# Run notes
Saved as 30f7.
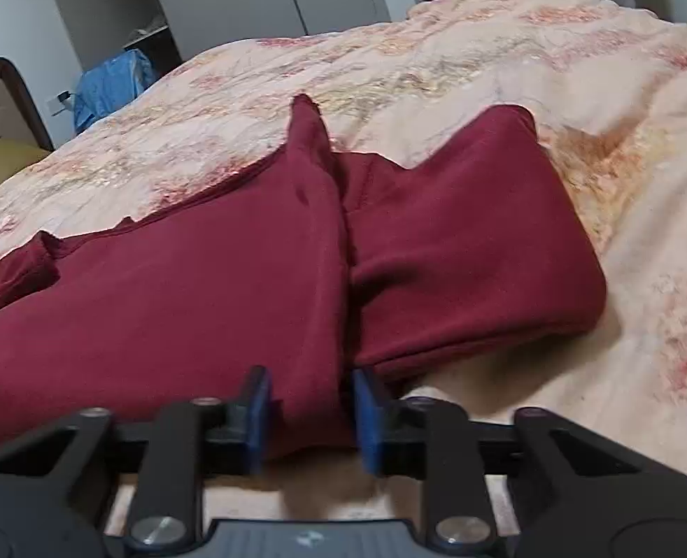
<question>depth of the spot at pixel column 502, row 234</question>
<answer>0.20 m from the camera.</answer>
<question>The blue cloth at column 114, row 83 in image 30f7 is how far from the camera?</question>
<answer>Estimated at 2.58 m.</answer>
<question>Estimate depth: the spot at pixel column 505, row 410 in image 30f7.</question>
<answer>Around 0.17 m.</answer>
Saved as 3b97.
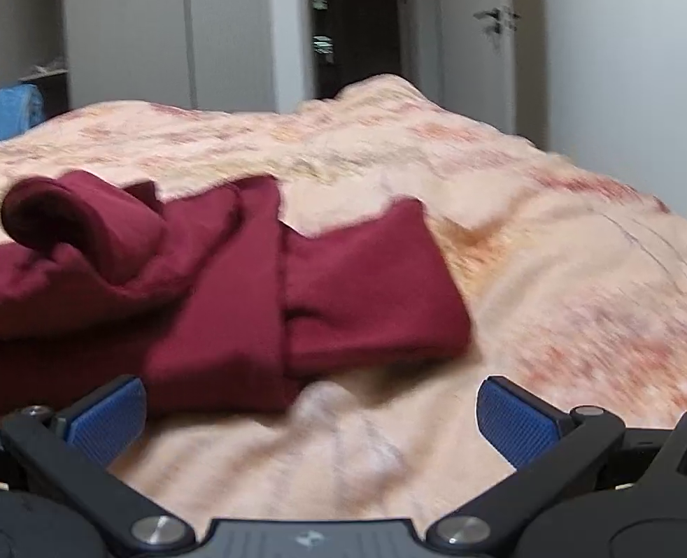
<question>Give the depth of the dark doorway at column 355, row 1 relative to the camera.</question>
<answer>Roughly 4.10 m.</answer>
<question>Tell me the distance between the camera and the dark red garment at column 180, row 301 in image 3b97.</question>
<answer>Maybe 0.25 m.</answer>
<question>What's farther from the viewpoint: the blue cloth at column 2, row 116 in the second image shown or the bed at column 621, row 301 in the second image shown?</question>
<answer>The farther one is the blue cloth.</answer>
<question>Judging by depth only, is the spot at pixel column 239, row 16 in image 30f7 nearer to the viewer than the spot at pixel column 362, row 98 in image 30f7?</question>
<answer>no</answer>
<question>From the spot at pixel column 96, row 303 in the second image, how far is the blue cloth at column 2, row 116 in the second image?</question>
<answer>Estimated: 2.92 m.</answer>
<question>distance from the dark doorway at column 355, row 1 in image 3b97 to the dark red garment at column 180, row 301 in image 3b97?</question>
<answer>The distance is about 4.57 m.</answer>
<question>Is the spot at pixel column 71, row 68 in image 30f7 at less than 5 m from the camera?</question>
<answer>yes</answer>
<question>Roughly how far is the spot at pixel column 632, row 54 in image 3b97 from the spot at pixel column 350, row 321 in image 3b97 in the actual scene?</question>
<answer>1.99 m</answer>
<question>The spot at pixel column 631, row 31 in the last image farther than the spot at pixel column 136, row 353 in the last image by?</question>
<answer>It's 1.39 m deeper.</answer>
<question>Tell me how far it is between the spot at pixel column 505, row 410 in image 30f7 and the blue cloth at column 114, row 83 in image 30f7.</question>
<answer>Just about 3.00 m.</answer>
